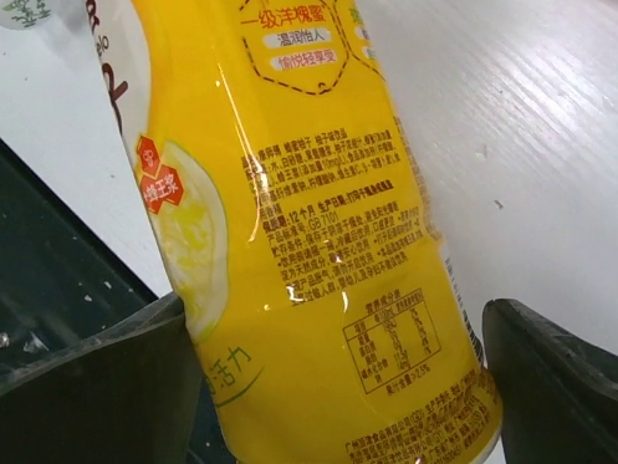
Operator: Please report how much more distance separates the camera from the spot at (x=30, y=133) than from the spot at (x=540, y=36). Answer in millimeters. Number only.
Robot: 87
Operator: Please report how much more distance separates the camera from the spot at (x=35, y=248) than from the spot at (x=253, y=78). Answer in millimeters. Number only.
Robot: 197
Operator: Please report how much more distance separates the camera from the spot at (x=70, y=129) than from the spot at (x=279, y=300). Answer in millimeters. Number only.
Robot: 185
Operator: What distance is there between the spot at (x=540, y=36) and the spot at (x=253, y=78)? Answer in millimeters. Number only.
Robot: 154
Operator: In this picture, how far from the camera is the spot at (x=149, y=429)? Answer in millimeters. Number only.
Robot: 103
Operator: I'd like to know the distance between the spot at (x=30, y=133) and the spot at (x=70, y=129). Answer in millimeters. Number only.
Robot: 25
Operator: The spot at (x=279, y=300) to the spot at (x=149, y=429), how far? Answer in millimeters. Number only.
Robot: 35
